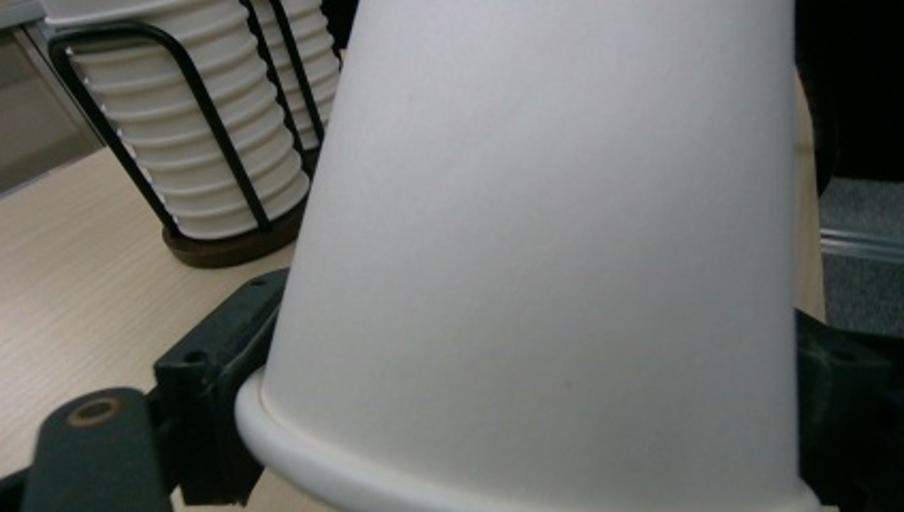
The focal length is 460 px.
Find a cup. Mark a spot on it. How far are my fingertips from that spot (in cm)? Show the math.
Where the fingertips would meet: pixel (491, 287), depth ~ 11.4 cm
Cup: pixel (555, 244), depth ~ 5.3 cm
Ahead = object depth - fingertip depth = 5.3 - 11.4 = -6.1 cm
Right of the fingertips ~ 0.2 cm
Down from the fingertips ~ -0.9 cm
Distance = sqrt(ahead**2 + right**2 + down**2) = sqrt((-6.1)**2 + 0.2**2 + (-0.9)**2) = 6.2 cm
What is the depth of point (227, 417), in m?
0.069
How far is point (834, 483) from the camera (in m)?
0.069
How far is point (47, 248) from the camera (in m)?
0.329
